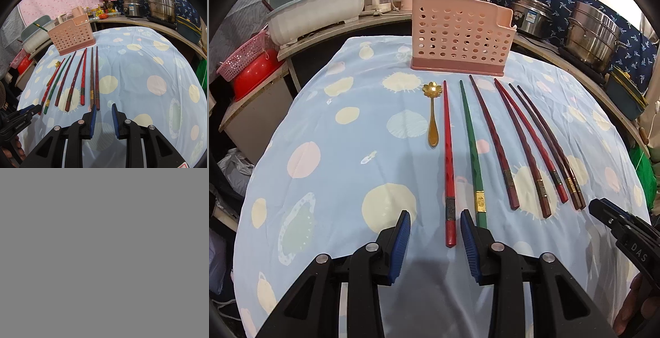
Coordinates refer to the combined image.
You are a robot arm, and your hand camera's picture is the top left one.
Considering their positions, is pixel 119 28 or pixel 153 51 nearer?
pixel 153 51

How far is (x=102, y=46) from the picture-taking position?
0.875 feet

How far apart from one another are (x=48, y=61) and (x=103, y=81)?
347 millimetres

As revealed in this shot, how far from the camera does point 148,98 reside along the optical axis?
12.7cm

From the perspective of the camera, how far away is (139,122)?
108mm

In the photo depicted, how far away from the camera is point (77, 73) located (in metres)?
0.209

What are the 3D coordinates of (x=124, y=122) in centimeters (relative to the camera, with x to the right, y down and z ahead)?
(2.1, 3.6, 7.5)

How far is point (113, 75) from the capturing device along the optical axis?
6.99 inches

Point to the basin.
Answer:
(37,36)

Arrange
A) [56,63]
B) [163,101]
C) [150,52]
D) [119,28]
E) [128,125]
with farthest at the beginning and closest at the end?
[119,28] > [56,63] > [150,52] > [163,101] > [128,125]

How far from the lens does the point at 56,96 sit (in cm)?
17.9

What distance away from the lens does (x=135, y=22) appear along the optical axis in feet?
1.357

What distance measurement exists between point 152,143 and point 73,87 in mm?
183

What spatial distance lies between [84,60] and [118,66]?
109mm

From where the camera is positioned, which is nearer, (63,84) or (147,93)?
(147,93)

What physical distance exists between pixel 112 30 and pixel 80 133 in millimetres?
455

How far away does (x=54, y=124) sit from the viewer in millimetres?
134

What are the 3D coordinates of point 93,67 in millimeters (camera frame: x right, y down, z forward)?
(-30, -53, 209)
